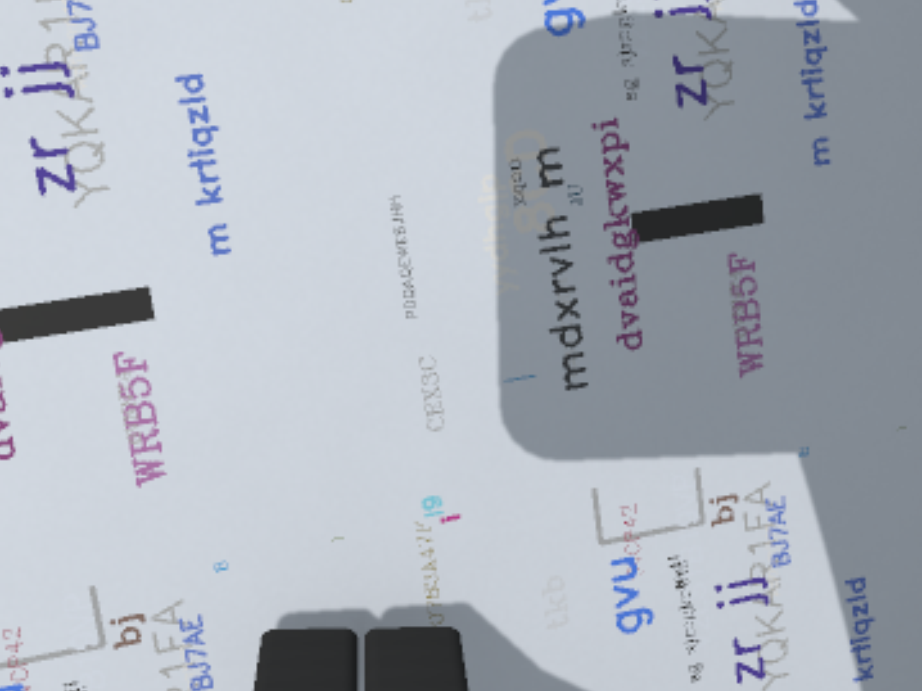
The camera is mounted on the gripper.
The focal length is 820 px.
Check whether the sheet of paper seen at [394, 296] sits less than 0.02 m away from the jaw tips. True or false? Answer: False
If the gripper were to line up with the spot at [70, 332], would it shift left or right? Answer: Left
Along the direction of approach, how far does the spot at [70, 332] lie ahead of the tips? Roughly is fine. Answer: 1 cm
